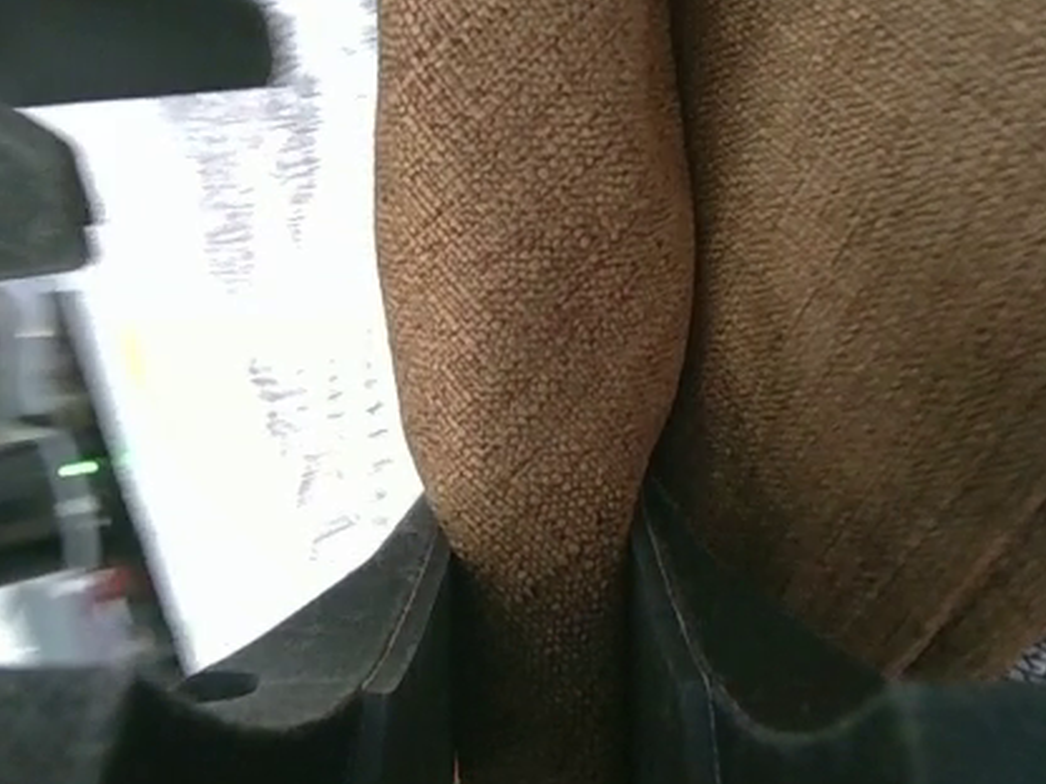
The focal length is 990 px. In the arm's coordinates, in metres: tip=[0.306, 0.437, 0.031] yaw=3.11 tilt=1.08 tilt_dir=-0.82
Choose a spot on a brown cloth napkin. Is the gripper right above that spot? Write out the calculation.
Brown cloth napkin: pixel (1014, 31)
Going straight down, the gripper lands at: (619, 480)
Offset right in the image ≈ 0.061 m
Offset up in the image ≈ 0.062 m
Image right, in the arm's axes = (cos(yaw), sin(yaw)) = (cos(3.11), sin(3.11)) = (-1.000, 0.032)
Image up, in the arm's axes = (-sin(yaw), cos(yaw)) = (-0.032, -1.000)
Move = offset right × image right + offset up × image up = 0.061 × (-1.000, 0.032) + 0.062 × (-0.032, -1.000) = (-0.063, -0.060) m
Target = tip + move = (0.306, 0.437) + (-0.063, -0.060) = (0.243, 0.377) m
Distance to move = √((-0.063)² + (-0.060)²) = 0.087 m
Lined up (within 0.02 m)? 0.087 ≥ 0.02, so no
